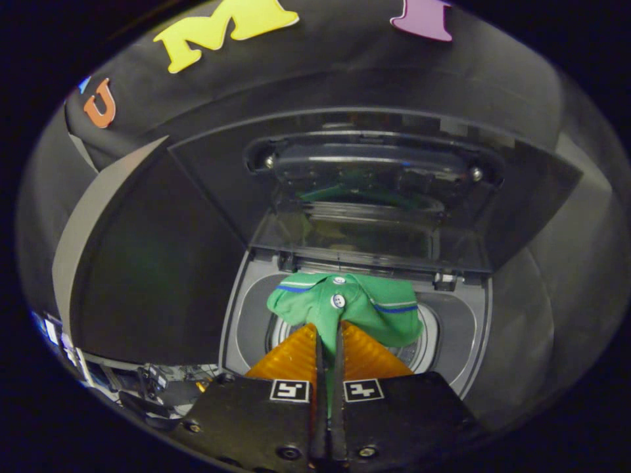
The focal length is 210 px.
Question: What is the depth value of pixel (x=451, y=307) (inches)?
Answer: 9.0

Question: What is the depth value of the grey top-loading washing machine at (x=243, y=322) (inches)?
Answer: 10.5

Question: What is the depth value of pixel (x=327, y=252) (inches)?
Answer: 10.5

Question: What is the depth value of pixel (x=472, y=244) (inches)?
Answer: 7.1

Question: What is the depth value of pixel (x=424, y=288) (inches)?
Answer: 9.8

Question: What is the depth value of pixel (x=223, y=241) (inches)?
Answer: 14.0

